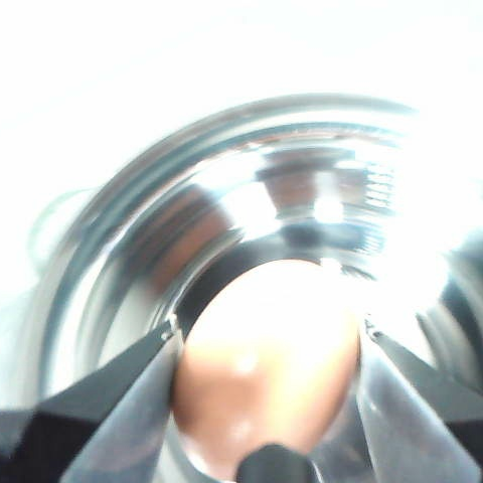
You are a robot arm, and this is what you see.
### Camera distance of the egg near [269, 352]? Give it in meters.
Around 0.103 meters

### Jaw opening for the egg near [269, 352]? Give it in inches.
Around 1.6 inches

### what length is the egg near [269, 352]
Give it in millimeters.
Around 58 millimeters

